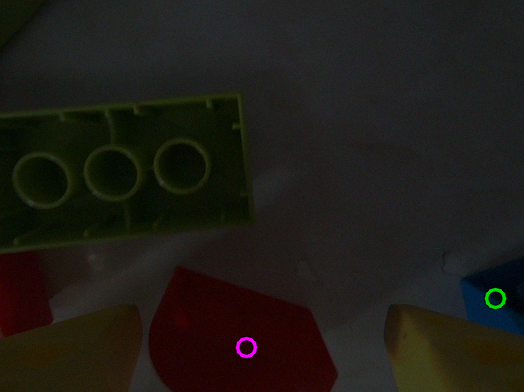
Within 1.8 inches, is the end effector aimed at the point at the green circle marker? no
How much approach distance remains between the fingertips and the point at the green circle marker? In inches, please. Roughly 0.3 inches ahead of the tips.
